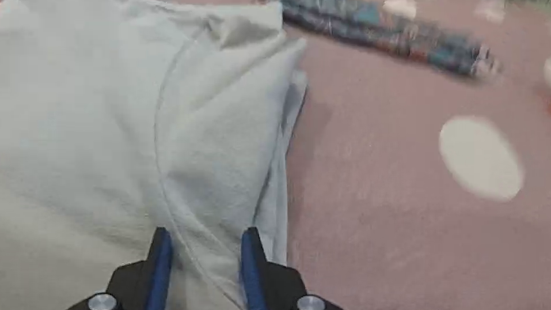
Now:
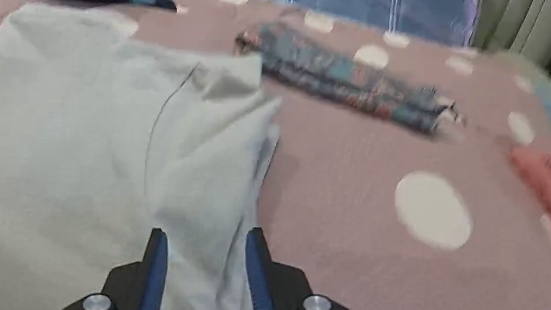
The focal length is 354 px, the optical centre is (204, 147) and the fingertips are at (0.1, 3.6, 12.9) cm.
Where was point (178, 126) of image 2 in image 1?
[192, 78]
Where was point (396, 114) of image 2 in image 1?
[432, 57]
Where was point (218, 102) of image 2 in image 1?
[235, 49]
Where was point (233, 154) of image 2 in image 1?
[254, 103]
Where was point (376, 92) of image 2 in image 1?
[408, 34]
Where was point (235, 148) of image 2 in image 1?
[256, 96]
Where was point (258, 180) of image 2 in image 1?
[287, 132]
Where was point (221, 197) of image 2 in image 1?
[243, 151]
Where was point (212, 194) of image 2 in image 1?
[233, 148]
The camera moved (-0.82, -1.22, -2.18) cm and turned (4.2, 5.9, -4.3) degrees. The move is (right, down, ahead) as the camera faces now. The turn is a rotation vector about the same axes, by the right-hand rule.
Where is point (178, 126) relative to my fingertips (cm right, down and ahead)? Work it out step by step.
Match in image 1: (192, 78)
Lens distortion: small
Without the rotation = (192, 78) rotated by (-4.2, -5.9, 4.3) degrees = (160, 102)
Shift in y = 102 - 126 = -24 px
Pixels from centre = 102 - 147 = -45 px
Depth = (focal length * move down - pixels from centre * move ahead) / shift = (354 * (-1.22) - (-45) * (-2.18)) / (-24) = (-431.88 - 98.1) / (-24) = -529.98 / (-24) = 22.1 cm
Right of the camera = (x - centre x) * depth / focal length = (178 - 204) * 22.1 / 354 = -1.6 cm
Down from the camera = (y - centre y) * depth / focal length = (126 - 147) * 22.1 / 354 = -1.3 cm
Offset = (right, down, depth) - fingertips = (-1.6, -1.3, 22.1) - (0.1, 3.6, 12.9) = (-1.7, -4.9, 9.2) cm
Would closing now pinch that exact spot? no
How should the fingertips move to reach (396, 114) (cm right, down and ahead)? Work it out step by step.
Match in image 1: (432, 57)
Lens distortion: too large to triangulate
Estimated depth ≈ 28.8 cm
Right of the camera ≈ 17.5 cm
Down from the camera ≈ -2.9 cm
Offset = (right, down, depth) - fingertips = (17.5, -2.9, 28.8) - (0.1, 3.6, 12.9) = (17.4, -6.5, 15.9) cm
Would closing now pinch that exact spot? no
